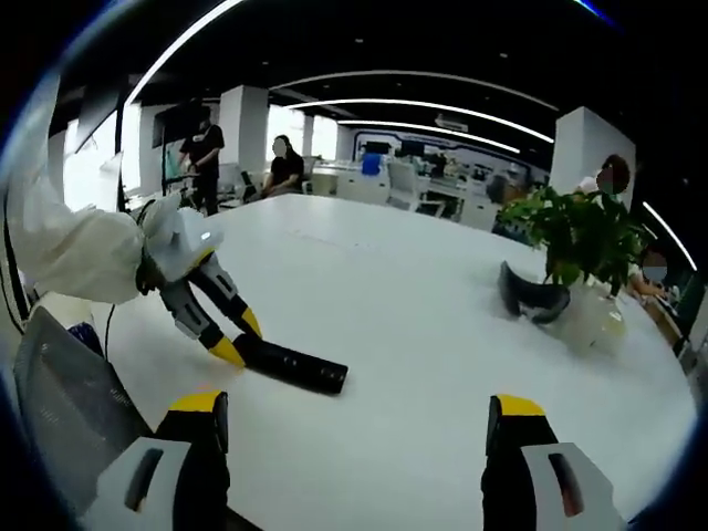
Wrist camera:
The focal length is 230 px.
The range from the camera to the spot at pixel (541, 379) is 0.250 m.
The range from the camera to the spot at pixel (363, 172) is 3.036 m.
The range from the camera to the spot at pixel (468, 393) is 0.243 m.
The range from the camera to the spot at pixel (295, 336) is 0.310 m.
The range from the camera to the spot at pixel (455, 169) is 4.169 m.
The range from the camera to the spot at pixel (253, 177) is 2.796 m.
